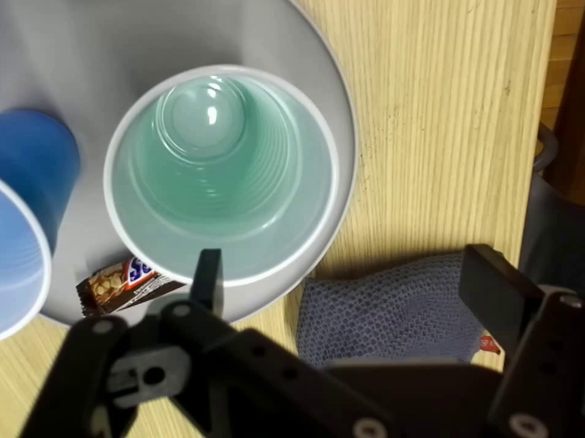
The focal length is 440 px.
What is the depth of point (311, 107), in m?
0.168
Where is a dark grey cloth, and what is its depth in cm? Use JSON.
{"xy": [391, 315], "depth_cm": 31.5}
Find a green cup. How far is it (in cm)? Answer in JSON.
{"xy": [220, 172], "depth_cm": 28.0}
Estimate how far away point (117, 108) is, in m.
0.269
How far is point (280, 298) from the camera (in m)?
0.340
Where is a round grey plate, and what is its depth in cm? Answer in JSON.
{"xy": [58, 56], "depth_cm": 25.1}
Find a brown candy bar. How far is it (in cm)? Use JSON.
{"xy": [123, 285], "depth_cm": 29.2}
